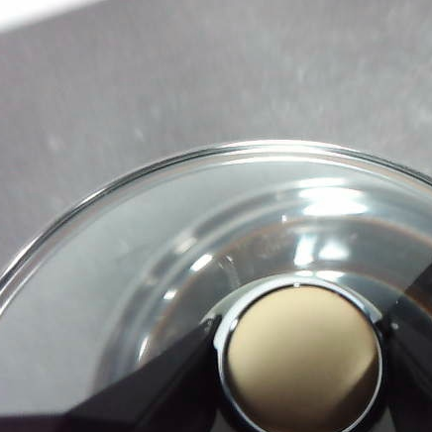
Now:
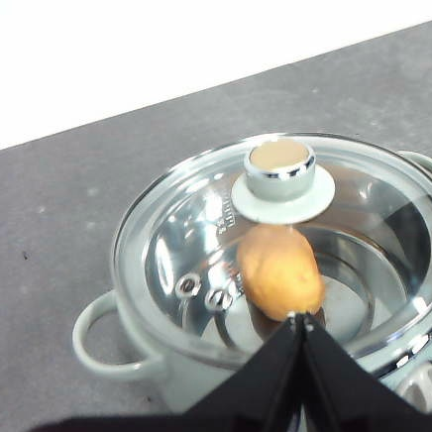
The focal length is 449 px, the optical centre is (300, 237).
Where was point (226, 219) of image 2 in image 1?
hidden
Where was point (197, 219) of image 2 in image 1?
hidden
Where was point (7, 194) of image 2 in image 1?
out of view
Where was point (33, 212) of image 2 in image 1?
out of view
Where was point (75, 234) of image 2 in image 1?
[38, 218]
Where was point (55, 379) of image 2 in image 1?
out of view
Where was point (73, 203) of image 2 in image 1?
[31, 162]
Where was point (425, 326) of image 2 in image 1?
out of view
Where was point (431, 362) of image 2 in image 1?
out of view
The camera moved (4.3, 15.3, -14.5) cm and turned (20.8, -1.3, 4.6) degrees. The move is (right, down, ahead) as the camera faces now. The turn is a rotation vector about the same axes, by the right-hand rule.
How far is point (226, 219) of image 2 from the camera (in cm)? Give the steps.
Match in image 1: hidden, so can't triangulate
Estimated depth ≈ 39.2 cm
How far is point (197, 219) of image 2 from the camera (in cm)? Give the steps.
Match in image 1: hidden, so can't triangulate
Estimated depth ≈ 37.6 cm
